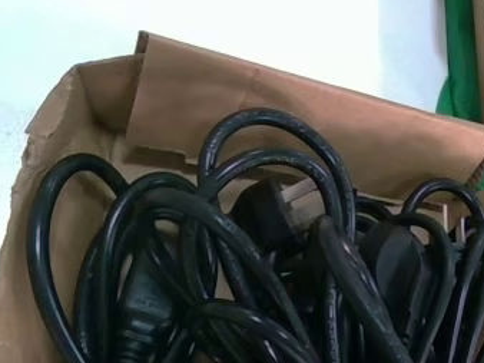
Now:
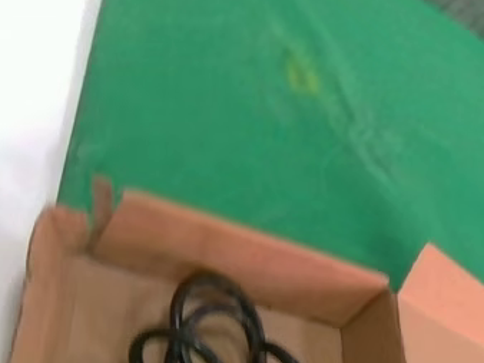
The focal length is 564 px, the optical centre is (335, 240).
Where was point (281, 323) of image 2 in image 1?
out of view
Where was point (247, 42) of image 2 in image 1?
out of view
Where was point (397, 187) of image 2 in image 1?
out of view
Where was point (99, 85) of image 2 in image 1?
out of view
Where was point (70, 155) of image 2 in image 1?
out of view
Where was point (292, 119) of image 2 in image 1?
out of view
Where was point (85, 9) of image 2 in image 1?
out of view
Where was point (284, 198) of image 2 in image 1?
out of view
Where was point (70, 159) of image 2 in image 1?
out of view
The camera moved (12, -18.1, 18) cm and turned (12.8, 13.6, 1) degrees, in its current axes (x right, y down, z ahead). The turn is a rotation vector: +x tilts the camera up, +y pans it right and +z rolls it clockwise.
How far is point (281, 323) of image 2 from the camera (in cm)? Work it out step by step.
Same point in image 1: out of view, so can't triangulate
Depth by eye ≈ 35.7 cm
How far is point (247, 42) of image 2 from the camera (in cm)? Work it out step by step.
Same point in image 1: out of view, so can't triangulate
Depth by eye ≈ 48.3 cm
